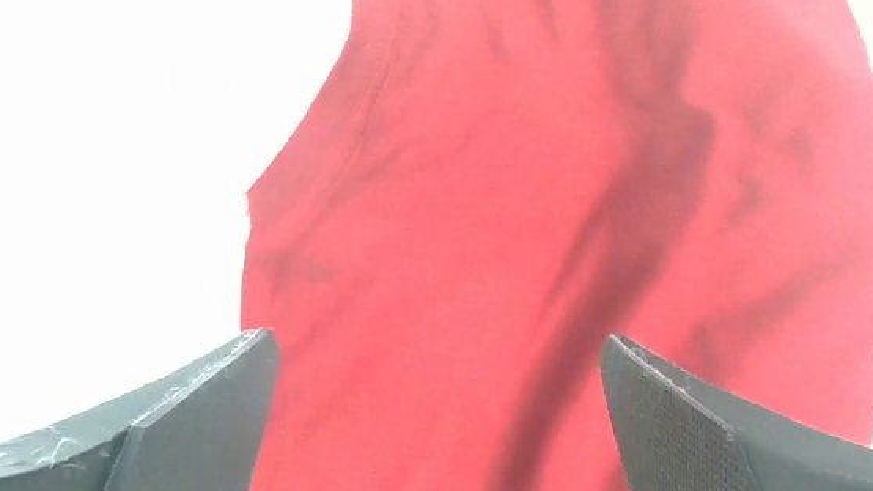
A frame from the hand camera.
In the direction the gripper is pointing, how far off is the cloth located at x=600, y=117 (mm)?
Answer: 151 mm.
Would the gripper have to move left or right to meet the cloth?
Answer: Right.
